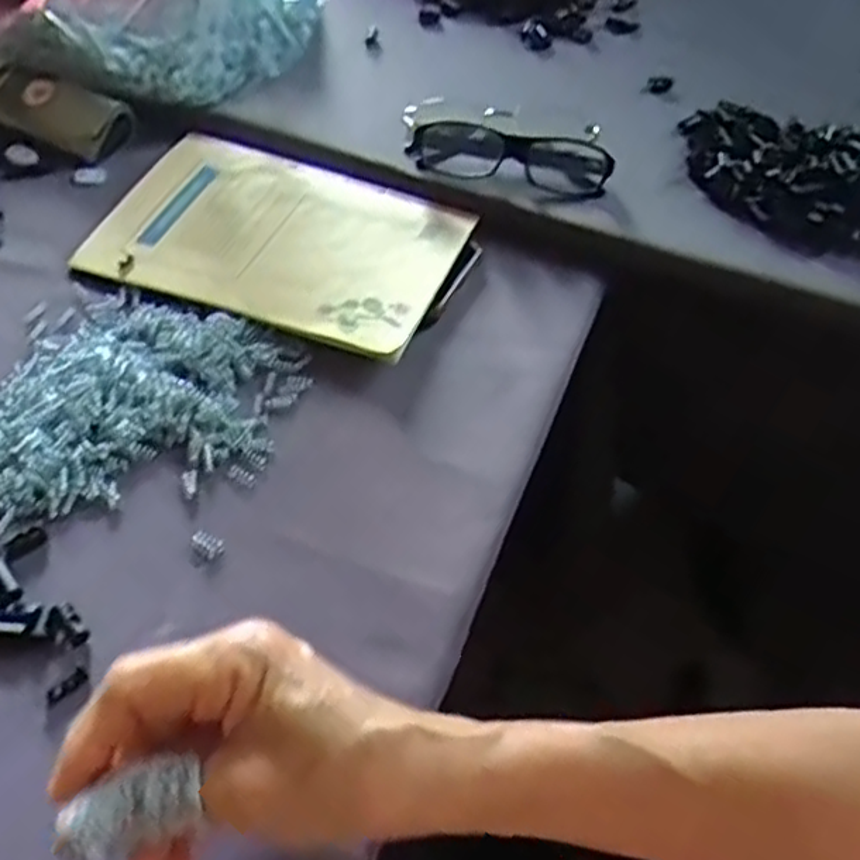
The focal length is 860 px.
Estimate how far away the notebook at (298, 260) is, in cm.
52.1
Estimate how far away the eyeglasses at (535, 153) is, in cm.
56.1
